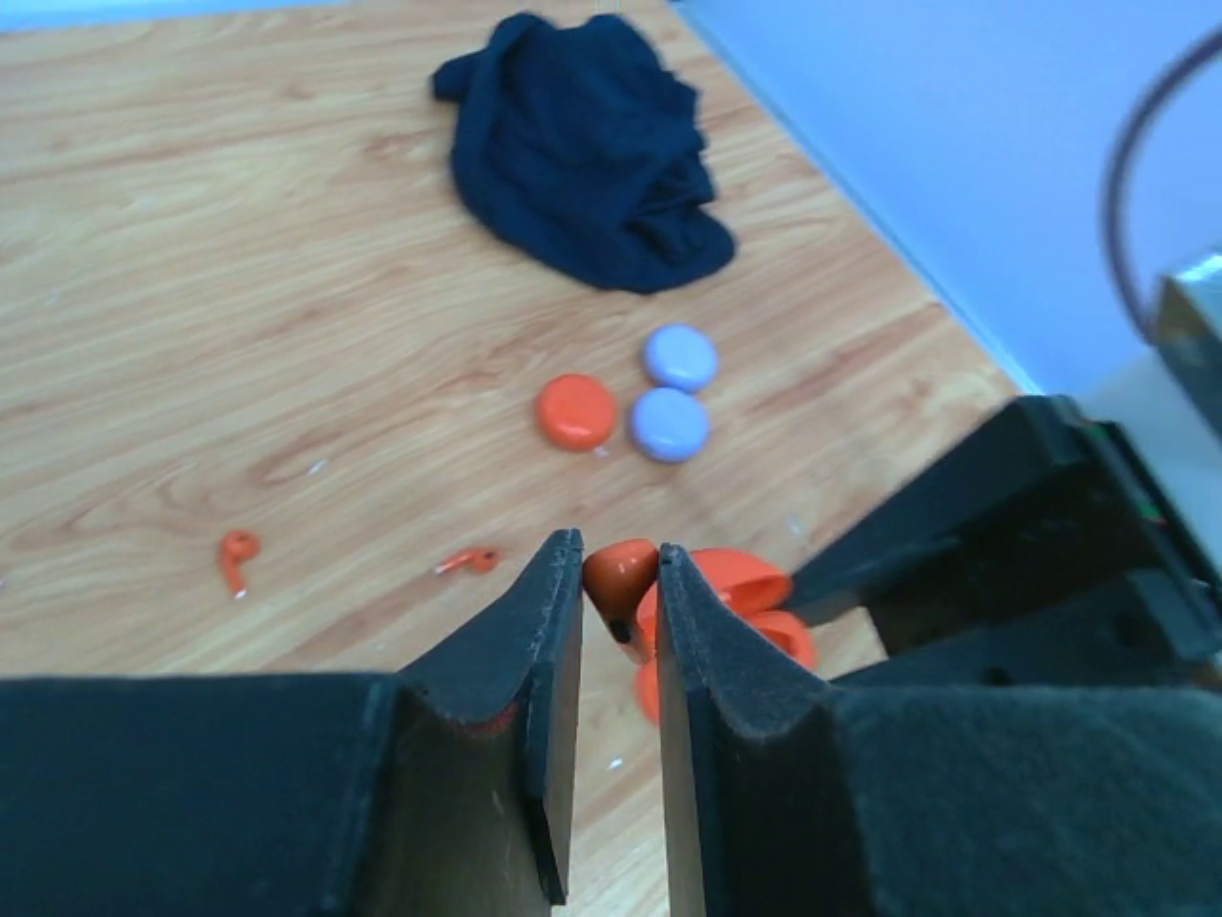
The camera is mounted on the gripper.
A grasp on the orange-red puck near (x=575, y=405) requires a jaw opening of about 49 mm.
